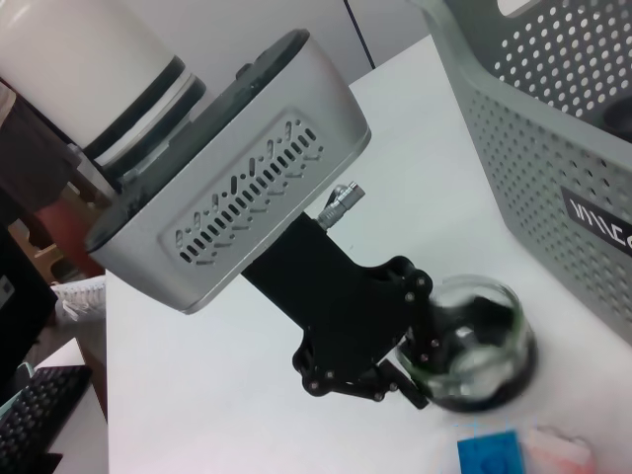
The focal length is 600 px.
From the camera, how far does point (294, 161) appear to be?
0.20 m

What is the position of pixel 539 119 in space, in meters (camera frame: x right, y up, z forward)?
(0.095, 0.052, 0.262)

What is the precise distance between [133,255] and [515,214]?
26.6 cm

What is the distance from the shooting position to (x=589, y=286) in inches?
13.23

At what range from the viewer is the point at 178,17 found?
2.567 ft

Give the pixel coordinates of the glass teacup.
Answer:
(482, 341)

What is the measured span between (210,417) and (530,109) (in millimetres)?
312

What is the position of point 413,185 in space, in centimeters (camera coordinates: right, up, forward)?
(8.2, 5.0, 53.8)

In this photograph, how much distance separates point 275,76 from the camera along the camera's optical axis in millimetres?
187

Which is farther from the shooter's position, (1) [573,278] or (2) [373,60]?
(2) [373,60]

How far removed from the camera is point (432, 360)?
1.054 ft

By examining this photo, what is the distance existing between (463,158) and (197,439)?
321 millimetres

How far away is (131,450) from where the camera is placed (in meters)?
0.46

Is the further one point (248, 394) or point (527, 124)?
point (248, 394)

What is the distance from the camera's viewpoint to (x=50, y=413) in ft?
2.88

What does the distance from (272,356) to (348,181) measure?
8.25 inches

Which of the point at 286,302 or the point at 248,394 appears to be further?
the point at 248,394

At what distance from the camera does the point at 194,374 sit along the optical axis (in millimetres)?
488
